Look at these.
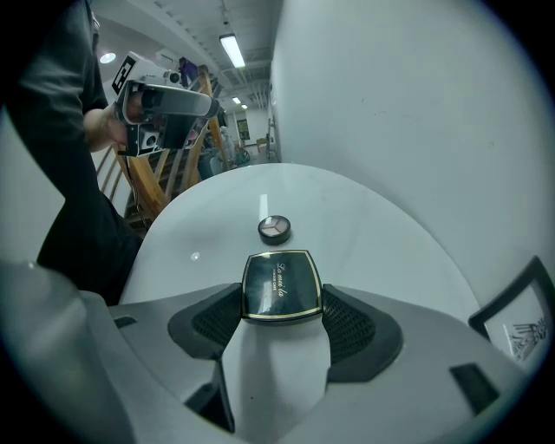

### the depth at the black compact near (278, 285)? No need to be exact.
9 cm

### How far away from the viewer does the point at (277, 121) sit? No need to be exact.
205 cm

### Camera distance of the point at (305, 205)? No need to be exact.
26 cm

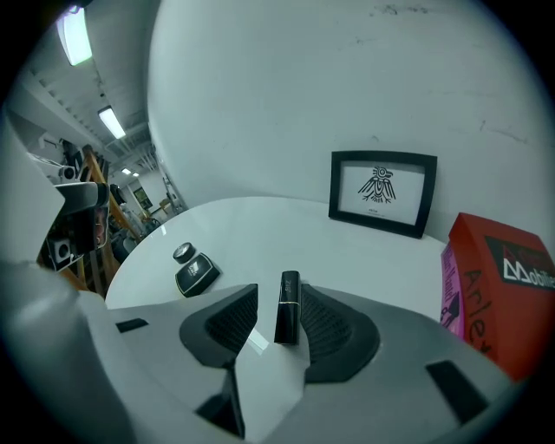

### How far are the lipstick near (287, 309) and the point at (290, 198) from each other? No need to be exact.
26 cm

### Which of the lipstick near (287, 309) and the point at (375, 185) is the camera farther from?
The point at (375, 185)

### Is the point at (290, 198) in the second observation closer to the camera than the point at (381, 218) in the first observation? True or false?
False

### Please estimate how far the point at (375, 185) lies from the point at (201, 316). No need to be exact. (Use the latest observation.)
24 cm

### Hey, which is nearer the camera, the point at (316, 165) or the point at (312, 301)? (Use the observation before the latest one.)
The point at (312, 301)

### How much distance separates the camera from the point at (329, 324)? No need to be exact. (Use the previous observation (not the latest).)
7 cm

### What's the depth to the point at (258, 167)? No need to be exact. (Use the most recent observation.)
35 cm

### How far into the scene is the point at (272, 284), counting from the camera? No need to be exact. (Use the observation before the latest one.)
9 cm

